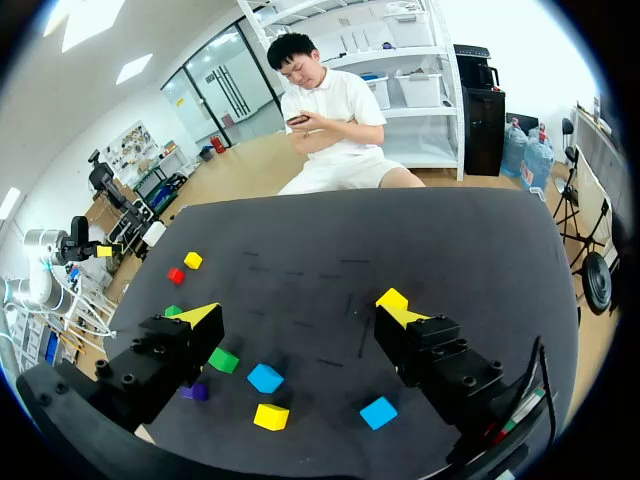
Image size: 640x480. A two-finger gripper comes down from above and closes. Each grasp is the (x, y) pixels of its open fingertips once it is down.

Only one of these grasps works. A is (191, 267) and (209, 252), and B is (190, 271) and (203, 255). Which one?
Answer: B

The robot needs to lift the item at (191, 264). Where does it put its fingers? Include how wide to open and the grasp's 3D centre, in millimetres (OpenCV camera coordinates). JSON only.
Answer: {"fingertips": [[188, 271], [202, 253]], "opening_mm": 59, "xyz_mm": [-278, 76, 477]}

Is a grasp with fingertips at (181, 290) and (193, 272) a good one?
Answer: No

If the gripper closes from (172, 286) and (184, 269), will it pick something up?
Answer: Yes

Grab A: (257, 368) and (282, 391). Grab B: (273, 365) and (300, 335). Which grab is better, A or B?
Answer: A

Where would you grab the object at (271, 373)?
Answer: [[257, 393], [284, 366]]

